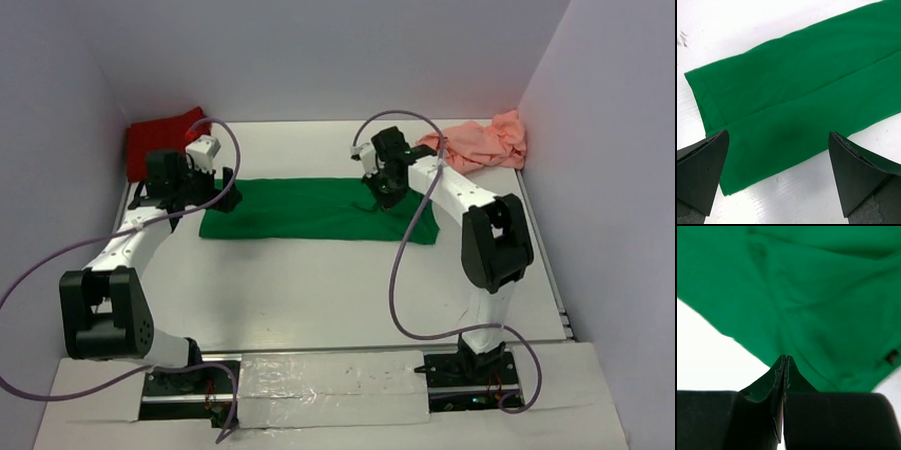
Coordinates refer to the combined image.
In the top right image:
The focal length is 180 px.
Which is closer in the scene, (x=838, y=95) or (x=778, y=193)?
(x=778, y=193)

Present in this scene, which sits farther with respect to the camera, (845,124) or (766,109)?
(845,124)

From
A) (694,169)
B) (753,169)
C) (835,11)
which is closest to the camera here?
(694,169)

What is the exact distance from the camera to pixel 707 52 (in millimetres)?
275

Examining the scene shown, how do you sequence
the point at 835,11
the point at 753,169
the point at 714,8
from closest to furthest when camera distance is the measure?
the point at 753,169 < the point at 714,8 < the point at 835,11

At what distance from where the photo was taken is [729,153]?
0.254 metres

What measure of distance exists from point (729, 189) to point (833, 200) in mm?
157

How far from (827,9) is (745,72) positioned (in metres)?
0.179

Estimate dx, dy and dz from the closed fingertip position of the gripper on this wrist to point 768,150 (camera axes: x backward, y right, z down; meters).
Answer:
(-0.118, -0.021, 0.038)

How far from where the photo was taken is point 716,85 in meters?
0.263

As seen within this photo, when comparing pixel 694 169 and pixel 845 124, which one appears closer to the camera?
pixel 694 169

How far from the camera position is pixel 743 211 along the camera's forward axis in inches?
10.20

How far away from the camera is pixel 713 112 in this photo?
26.0 centimetres

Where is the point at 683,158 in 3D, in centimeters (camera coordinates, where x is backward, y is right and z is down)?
(-8.6, -5.1, 2.2)

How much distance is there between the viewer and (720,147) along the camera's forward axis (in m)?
0.131

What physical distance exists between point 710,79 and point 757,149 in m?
0.123

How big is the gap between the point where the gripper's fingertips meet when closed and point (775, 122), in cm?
12.3

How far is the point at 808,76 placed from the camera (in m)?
0.289

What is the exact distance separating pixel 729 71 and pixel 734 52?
3.5 cm

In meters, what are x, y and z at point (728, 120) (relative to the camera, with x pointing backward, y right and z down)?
(-0.262, -0.087, 0.013)

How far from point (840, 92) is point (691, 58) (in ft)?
0.770

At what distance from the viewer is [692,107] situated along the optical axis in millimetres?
263

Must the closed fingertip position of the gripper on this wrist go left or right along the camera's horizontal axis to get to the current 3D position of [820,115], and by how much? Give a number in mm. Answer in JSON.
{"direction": "right", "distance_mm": 57}

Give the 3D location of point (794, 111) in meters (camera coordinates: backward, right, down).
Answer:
(-0.277, 0.009, 0.000)

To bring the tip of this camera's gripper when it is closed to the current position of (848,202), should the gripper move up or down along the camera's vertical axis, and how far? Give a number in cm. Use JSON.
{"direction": "down", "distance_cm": 3.3}

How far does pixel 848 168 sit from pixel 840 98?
0.655 ft

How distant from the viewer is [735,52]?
28.1 cm
